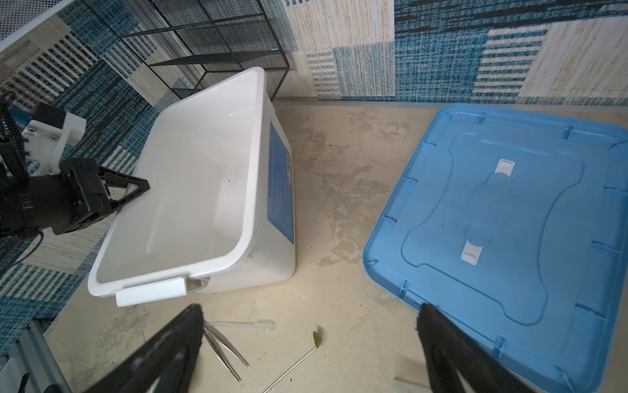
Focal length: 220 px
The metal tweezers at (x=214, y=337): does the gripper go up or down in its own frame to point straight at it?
down

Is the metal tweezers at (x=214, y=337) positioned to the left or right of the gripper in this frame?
left

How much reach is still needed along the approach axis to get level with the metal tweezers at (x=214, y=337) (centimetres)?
16.3 cm

